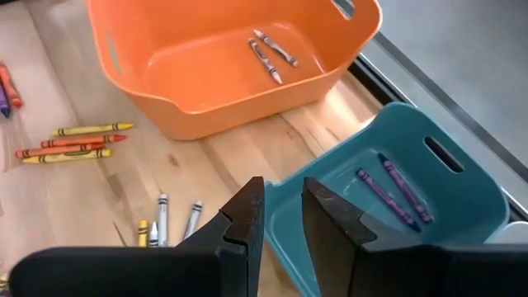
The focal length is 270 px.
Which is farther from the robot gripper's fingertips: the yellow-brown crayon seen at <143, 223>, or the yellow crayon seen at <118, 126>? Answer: The yellow crayon.
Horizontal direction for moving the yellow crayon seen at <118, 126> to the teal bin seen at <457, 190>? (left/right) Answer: Right.
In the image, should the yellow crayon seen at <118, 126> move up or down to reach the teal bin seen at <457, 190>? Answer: Down.
